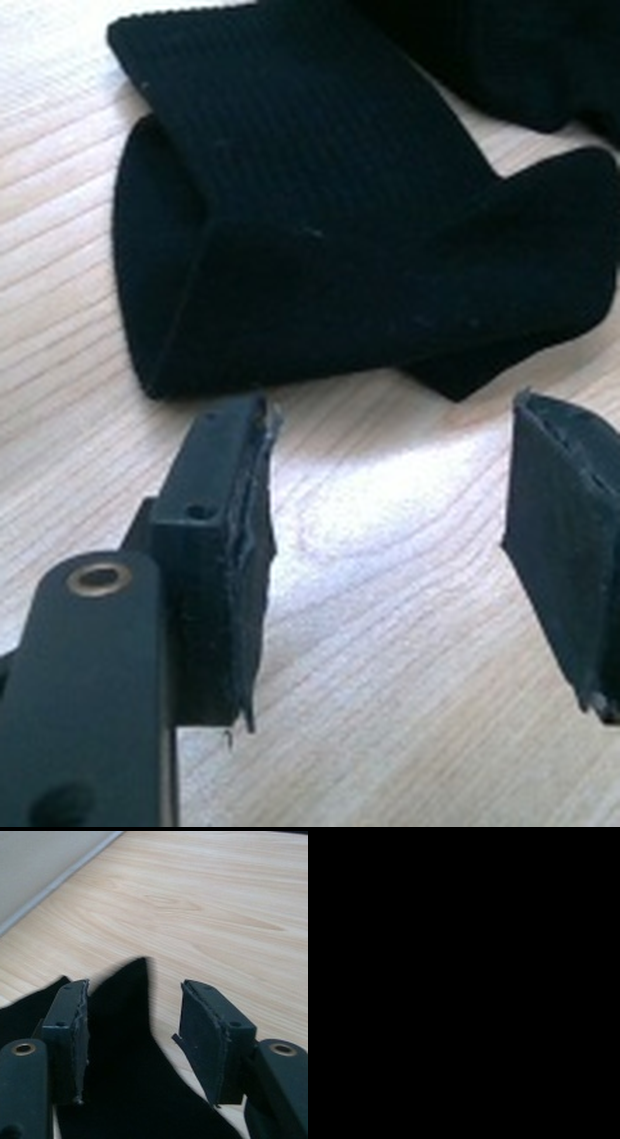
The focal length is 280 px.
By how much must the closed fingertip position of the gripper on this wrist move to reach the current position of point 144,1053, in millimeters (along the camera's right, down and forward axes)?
(2, 36, 62)

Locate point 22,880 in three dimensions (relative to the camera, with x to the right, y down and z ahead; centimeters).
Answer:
(-13.0, -10.4, 26.0)

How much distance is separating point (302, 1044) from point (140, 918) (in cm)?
16.5

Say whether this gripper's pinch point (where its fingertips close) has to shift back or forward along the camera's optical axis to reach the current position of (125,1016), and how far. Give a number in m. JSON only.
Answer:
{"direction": "forward", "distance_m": 0.073}

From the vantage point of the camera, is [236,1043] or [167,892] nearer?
[236,1043]

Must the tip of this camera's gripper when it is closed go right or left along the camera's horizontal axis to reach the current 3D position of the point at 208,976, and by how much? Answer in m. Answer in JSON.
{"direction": "right", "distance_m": 0.048}

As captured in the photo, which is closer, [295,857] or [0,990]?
[0,990]

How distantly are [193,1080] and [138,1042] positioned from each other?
4.1cm

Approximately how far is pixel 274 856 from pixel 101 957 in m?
0.235

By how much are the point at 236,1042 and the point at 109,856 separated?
343mm

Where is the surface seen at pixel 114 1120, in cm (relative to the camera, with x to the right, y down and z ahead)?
(-1.9, 6.4, 13.1)

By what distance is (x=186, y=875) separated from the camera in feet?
1.031

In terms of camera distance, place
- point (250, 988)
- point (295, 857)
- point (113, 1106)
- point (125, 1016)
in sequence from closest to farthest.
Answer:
point (113, 1106) < point (125, 1016) < point (250, 988) < point (295, 857)

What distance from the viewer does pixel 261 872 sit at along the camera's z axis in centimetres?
31.0

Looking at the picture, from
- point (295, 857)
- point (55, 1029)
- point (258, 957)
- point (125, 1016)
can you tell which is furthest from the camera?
point (295, 857)

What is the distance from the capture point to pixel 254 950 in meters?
0.234

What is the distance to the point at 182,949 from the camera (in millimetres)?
237

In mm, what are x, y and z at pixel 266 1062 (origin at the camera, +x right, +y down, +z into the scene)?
(25, 18, 69)

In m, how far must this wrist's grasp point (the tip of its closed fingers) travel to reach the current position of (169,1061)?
0.074

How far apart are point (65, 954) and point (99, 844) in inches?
7.86

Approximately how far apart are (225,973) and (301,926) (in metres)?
0.086

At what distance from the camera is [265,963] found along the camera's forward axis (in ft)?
0.737

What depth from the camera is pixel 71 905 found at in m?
0.285

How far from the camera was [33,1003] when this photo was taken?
20.0 centimetres

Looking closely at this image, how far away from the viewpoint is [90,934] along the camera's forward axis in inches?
10.01

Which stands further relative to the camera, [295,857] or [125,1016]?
[295,857]

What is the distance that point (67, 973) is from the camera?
22.3 cm
